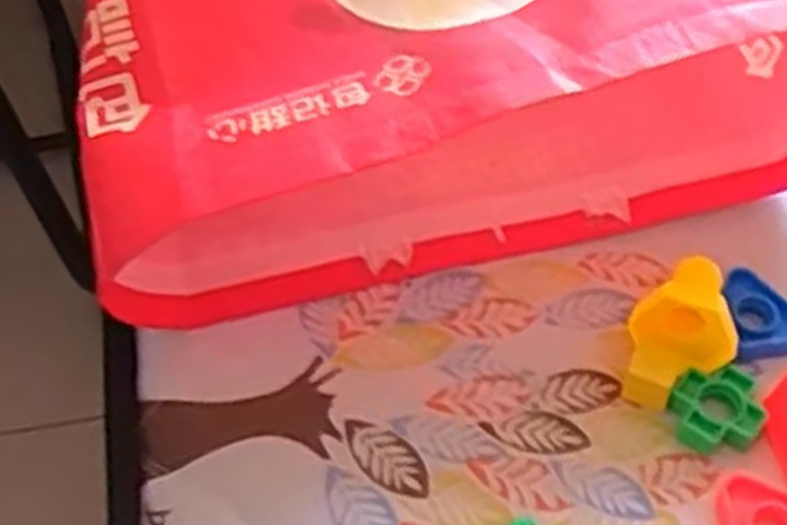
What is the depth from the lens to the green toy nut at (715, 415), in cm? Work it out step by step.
Edges: (666, 410), (763, 410)
Real span parallel to the image plane ≈ 4.2 cm
Span in pixels = 763 − 666 = 97 px
Focal length ≈ 1130 px
Distance from the camera = focal length × real span ÷ span in pixels = 1130 × 4.2 ÷ 97 = 48.9 cm
